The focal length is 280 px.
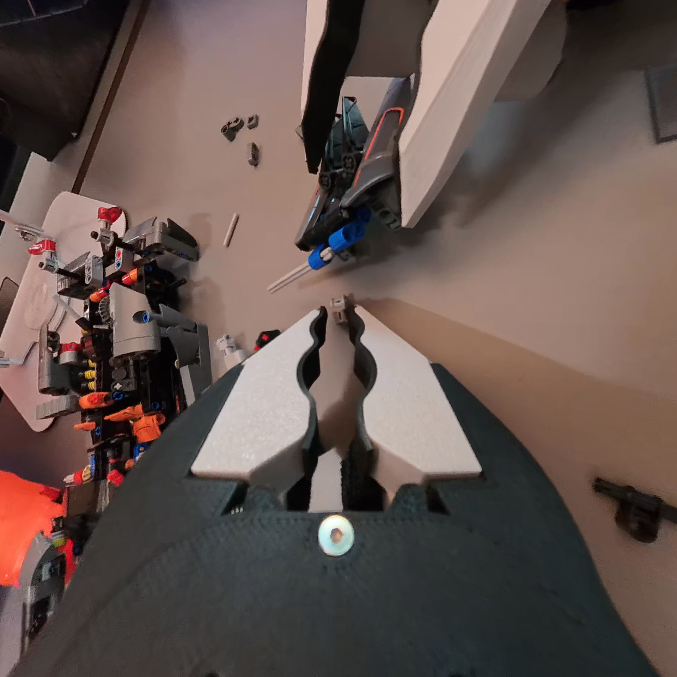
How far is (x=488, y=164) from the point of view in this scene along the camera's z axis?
136 mm

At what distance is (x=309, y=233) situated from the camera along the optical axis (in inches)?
4.87

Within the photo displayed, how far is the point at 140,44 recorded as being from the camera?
0.30m

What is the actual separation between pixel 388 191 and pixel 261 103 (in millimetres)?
169

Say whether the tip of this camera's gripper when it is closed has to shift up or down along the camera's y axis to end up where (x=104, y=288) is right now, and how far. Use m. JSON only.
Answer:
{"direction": "up", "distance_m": 0.021}

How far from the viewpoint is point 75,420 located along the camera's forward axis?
0.25 meters

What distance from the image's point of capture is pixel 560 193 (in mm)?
122

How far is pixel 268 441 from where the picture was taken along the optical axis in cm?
6.9

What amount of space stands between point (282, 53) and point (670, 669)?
365mm

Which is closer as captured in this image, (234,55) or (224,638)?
(224,638)

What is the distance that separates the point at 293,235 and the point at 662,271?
6.74 inches

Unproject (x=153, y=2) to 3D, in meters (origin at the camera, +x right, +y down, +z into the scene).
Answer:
(-0.196, -0.356, 0.302)

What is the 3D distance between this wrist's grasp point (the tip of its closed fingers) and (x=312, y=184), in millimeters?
88

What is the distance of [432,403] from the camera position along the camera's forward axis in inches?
3.15

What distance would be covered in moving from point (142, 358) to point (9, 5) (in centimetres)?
38.8

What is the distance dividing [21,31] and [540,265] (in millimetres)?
498

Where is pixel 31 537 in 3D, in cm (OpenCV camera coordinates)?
(-17.9, 11.6, 16.6)

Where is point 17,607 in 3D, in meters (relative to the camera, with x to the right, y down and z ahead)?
(-0.276, 0.231, 0.244)

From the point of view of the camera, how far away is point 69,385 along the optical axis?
0.634ft

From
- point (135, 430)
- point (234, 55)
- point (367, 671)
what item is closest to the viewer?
point (367, 671)

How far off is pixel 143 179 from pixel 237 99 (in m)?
0.12

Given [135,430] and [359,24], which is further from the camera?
[135,430]

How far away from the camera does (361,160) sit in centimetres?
11.9

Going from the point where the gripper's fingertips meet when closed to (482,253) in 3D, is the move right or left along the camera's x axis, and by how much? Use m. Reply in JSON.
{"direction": "right", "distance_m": 0.067}

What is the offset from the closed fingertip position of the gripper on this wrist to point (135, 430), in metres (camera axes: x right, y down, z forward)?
(-0.121, 0.070, 0.018)

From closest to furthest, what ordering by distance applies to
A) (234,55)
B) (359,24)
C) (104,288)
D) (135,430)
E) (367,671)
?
(367,671), (359,24), (135,430), (104,288), (234,55)

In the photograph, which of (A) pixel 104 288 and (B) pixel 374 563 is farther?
(A) pixel 104 288
